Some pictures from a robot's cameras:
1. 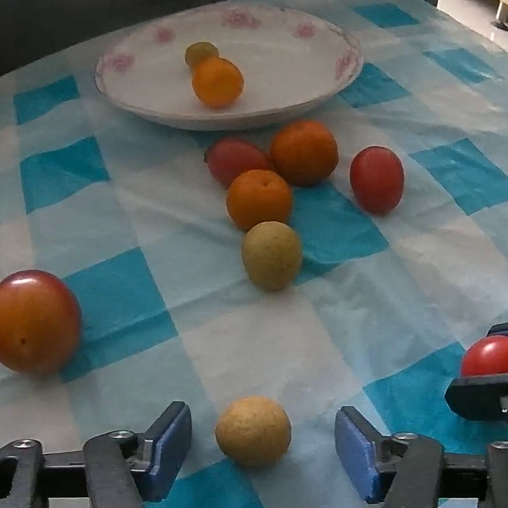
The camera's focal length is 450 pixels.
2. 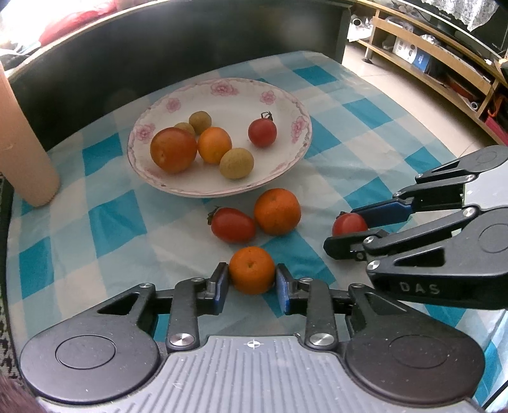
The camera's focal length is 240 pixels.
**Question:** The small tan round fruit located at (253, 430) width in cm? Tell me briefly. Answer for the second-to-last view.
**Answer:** About 2.6 cm, judging by the image.

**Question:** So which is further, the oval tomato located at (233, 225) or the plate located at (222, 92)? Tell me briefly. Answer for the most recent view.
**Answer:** I think the plate.

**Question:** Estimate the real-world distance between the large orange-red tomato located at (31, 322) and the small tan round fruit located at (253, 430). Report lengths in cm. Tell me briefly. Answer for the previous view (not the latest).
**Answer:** Around 9.3 cm, point to point.

